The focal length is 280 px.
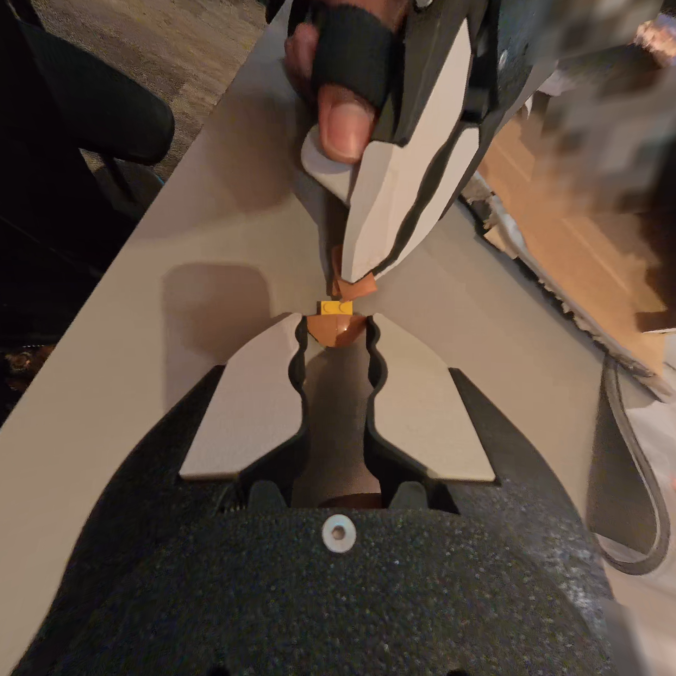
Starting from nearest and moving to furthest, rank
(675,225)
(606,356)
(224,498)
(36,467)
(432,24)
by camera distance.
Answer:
(224,498) → (432,24) → (36,467) → (606,356) → (675,225)

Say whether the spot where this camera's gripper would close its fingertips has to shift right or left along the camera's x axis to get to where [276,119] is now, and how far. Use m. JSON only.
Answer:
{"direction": "left", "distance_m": 0.036}

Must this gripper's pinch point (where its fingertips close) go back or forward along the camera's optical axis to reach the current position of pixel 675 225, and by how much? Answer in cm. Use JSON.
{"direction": "forward", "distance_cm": 13.9}

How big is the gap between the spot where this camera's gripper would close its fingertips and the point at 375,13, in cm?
11.4

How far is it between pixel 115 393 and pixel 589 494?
0.284 metres

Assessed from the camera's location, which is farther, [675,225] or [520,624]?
[675,225]

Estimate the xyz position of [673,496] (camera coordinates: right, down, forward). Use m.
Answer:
(0.196, 0.093, 0.166)

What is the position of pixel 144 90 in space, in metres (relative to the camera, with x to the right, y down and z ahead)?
(-0.175, -0.224, 0.257)

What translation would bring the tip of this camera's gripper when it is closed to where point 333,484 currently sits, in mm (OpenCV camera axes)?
(-2, 82, -3)

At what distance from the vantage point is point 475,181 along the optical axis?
0.574ft

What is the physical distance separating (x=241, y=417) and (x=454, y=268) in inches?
6.66

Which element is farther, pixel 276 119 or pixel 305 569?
pixel 276 119

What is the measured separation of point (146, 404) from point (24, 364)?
0.170 ft

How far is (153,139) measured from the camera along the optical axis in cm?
25.8

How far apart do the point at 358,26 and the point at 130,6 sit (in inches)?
62.96

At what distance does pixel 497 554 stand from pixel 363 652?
0.026m

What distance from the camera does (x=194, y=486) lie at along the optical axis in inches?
2.37

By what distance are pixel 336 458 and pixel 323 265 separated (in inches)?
4.11

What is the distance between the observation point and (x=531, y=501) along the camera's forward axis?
0.059 metres

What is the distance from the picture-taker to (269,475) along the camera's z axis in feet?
0.221

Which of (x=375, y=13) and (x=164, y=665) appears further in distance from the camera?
(x=375, y=13)

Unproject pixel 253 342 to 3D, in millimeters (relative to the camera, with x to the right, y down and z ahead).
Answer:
(-31, 1, 105)

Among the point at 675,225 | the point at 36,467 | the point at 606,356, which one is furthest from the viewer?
the point at 675,225

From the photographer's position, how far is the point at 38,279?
124mm

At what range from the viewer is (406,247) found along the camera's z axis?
0.446 feet

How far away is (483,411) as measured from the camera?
0.260 ft

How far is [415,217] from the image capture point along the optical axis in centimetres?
13.2
